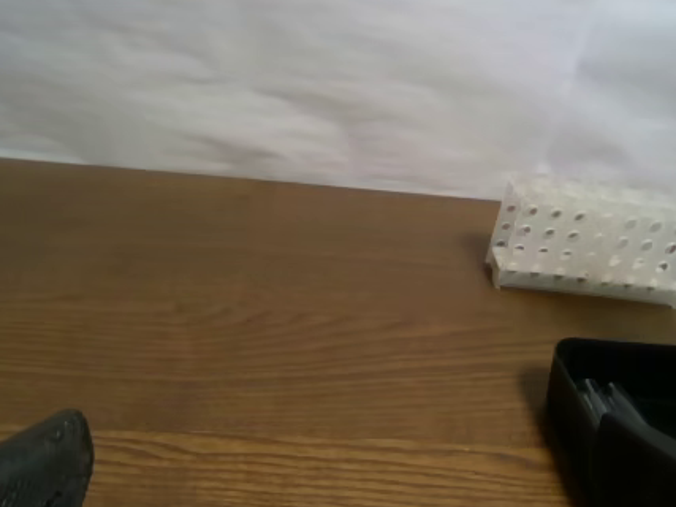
farther from lens, the spot at [592, 284] or the spot at [290, 430]:
The spot at [592, 284].
the spot at [360, 11] ↔ the spot at [394, 384] distance:
395 mm.
measured distance the spot at [60, 352] to the spot at [651, 168]:
671 mm.
camera range to the spot at [360, 11]:
542 mm.
the spot at [394, 384] camera depth:
352 mm.
the spot at [605, 209] distance from viewpoint:
454 mm.
camera distance the spot at [651, 168] minus the spot at [60, 352]:
289 mm.
